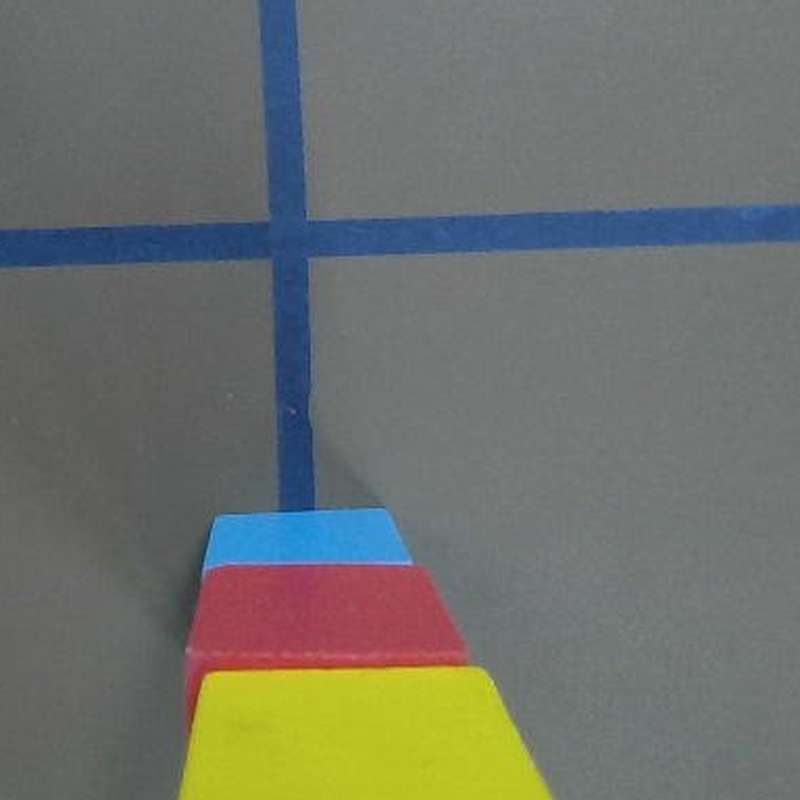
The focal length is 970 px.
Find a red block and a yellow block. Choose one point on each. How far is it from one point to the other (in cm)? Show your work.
Red block: pixel (313, 613), depth ≈ 19.1 cm
Yellow block: pixel (378, 744), depth ≈ 14.5 cm
Gap across the image ≈ 1.1 cm
Depth gap = 19.1 − 14.5 = 4.6 cm
Distance = √(gap across the image² + depth gap²) = √(1.1² + 4.6²) = 4.7 cm
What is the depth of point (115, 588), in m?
0.268
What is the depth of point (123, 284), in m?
0.262
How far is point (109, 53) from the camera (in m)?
0.257
